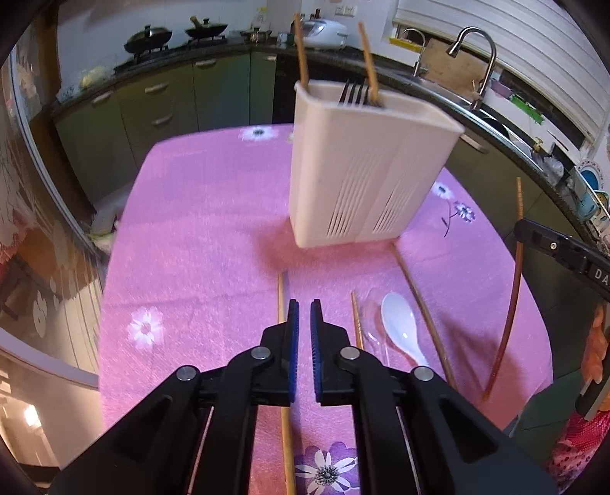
(1) Please determine how far apart the surface at x=295, y=202 and the surface at x=317, y=106 are.
(1) 20.3 centimetres (2) 2.7 centimetres (3) 10.4 centimetres (4) 5.3 centimetres
Solution: (3) 10.4 centimetres
(2) Depth comparison between the surface at x=295, y=202 and the surface at x=406, y=156: which is farther?
(1) the surface at x=406, y=156 (2) the surface at x=295, y=202
Solution: (2) the surface at x=295, y=202
(3) So how far is the surface at x=253, y=300 from the surface at x=143, y=101?
(1) 90.8 centimetres (2) 216.7 centimetres (3) 334.8 centimetres (4) 140.3 centimetres
Solution: (4) 140.3 centimetres
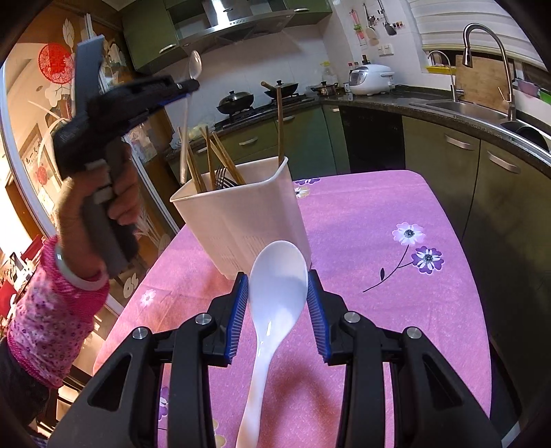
(4) Please determine how far apart the surface at x=104, y=202 and the surface at x=274, y=102 are.
(1) 189.2 centimetres (2) 296.7 centimetres
Solution: (1) 189.2 centimetres
(5) Depth comparison between the surface at x=103, y=141 and the surface at x=401, y=351: which is farther?
(1) the surface at x=401, y=351 (2) the surface at x=103, y=141
Solution: (2) the surface at x=103, y=141
(6) So how far is the surface at x=401, y=351 from the surface at x=352, y=325, in cm?
Solution: 2.4 centimetres
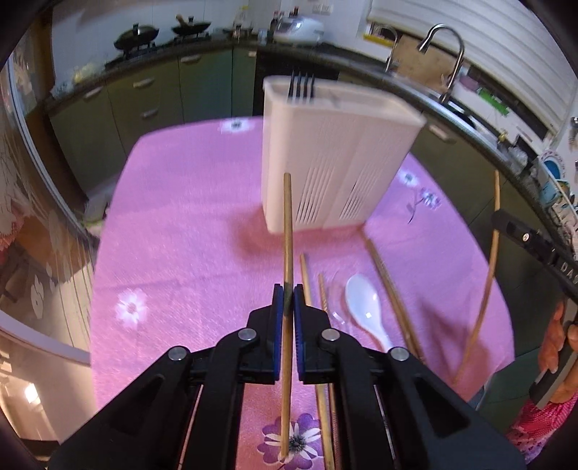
(7) Please determine how far apart the surface at x=351, y=186 and the surface at x=135, y=101 are.
(1) 144.2 centimetres (2) 235.2 centimetres (3) 383.7 centimetres (4) 88.4 centimetres
Solution: (1) 144.2 centimetres
(8) Depth comparison between the surface at x=125, y=196 and the surface at x=351, y=186: which is farther?
(1) the surface at x=125, y=196 (2) the surface at x=351, y=186
Solution: (1) the surface at x=125, y=196
(9) So how far is the surface at x=236, y=124 from the surface at x=247, y=122?
(1) 4.5 centimetres (2) 2.6 centimetres
Solution: (2) 2.6 centimetres
